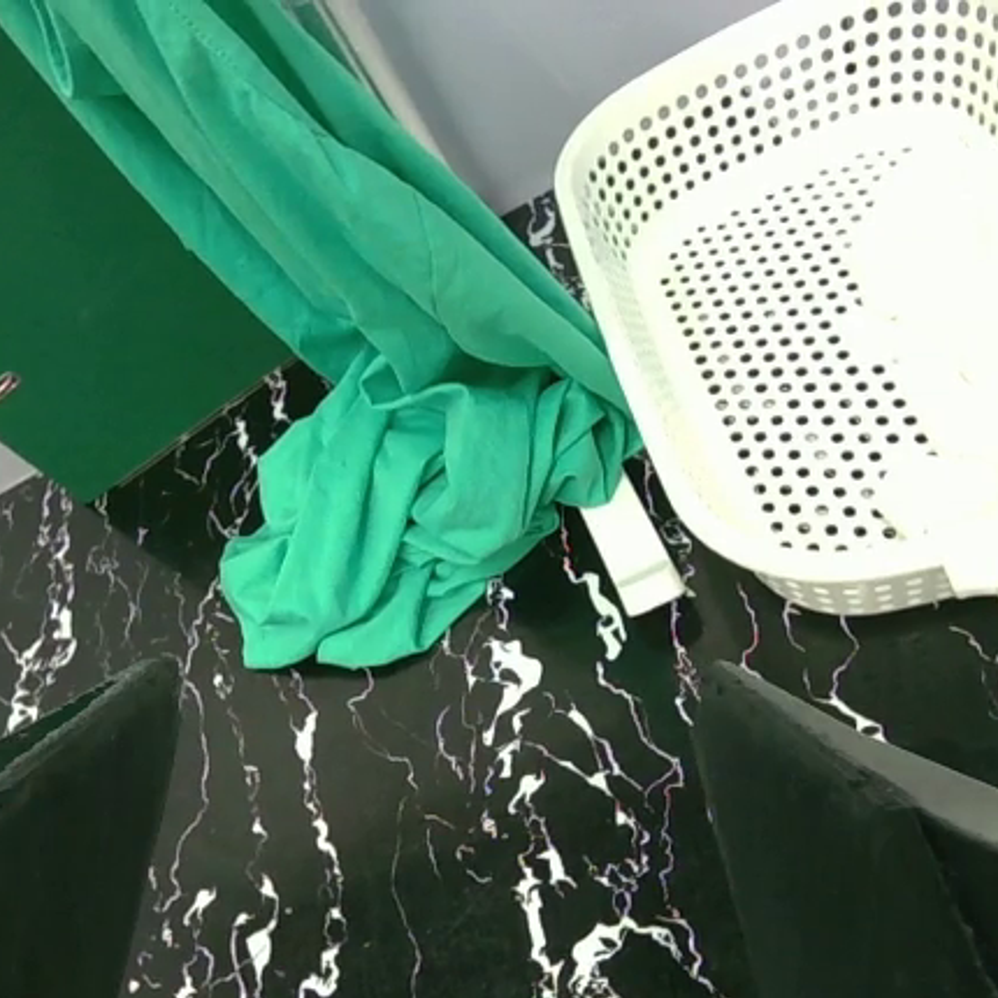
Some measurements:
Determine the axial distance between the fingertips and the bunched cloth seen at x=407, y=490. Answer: I'd say 10.3 inches.
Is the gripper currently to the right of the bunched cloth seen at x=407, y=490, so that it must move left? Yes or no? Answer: yes
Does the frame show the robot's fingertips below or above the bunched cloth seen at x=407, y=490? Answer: In the frame, the robot's fingertips are below the bunched cloth seen at x=407, y=490.
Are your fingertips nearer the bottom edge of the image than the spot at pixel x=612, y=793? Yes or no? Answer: No.
